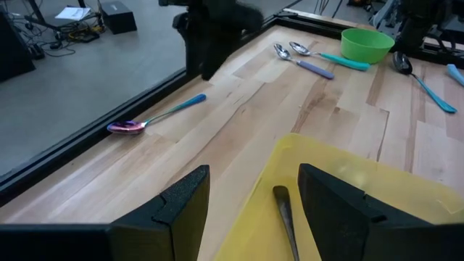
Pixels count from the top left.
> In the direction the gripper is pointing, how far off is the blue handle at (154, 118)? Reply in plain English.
The remaining forward travel before the fingers are even with the blue handle at (154, 118) is 27.6 cm.
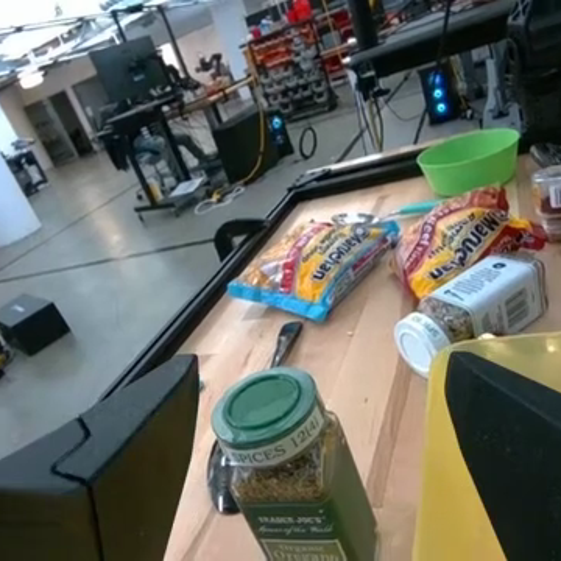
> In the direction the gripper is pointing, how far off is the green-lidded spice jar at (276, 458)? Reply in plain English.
The remaining forward travel before the fingers are even with the green-lidded spice jar at (276, 458) is 6.7 cm.
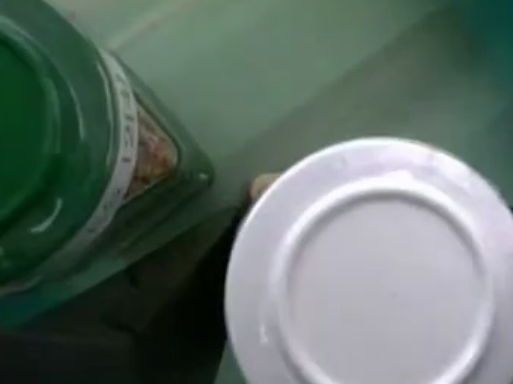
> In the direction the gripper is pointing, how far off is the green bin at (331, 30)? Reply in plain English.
The remaining forward travel before the fingers are even with the green bin at (331, 30) is 8.9 cm.
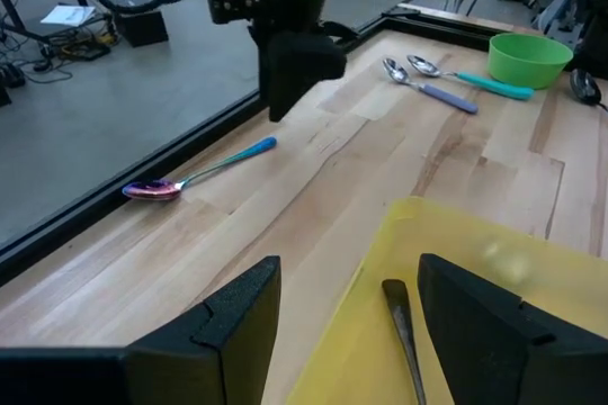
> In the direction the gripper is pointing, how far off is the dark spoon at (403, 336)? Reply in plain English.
The remaining forward travel before the fingers are even with the dark spoon at (403, 336) is 11.8 cm.
